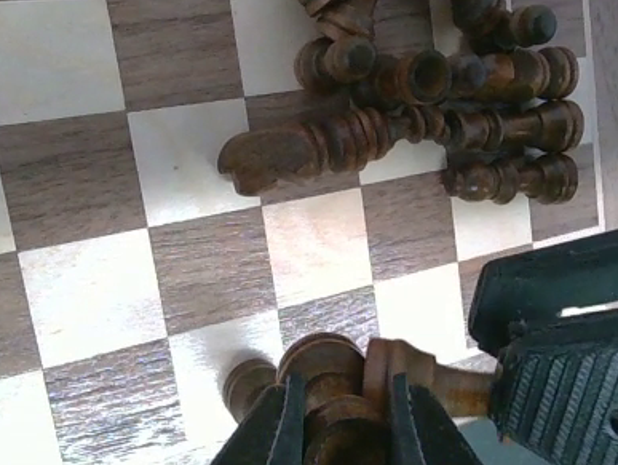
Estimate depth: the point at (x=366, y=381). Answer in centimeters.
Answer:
The camera is 10.0 centimeters from the point at (x=366, y=381).
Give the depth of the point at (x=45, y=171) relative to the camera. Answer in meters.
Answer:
0.153 meters.
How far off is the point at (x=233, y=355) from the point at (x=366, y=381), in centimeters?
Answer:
About 8.2 centimeters, straight-line.
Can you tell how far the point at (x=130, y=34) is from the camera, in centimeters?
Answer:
Approximately 15.5 centimeters.
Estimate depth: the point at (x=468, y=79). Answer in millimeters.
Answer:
I'd estimate 162 millimeters.
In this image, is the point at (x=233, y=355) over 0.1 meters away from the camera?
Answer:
Yes.
